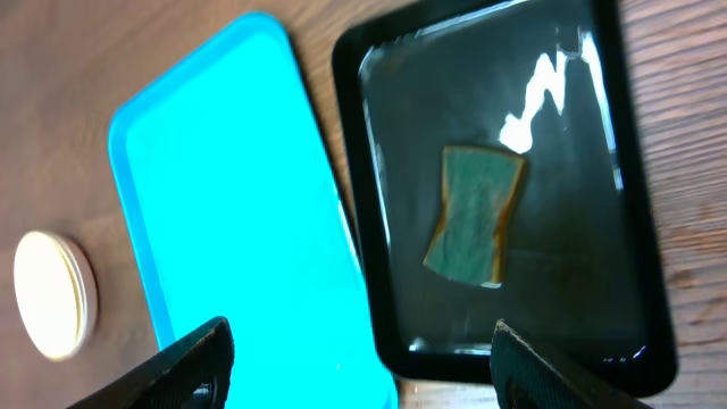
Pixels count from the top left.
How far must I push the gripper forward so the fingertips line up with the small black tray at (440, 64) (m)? About 0.233m
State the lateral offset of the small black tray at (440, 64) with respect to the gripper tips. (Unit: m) 0.060m right
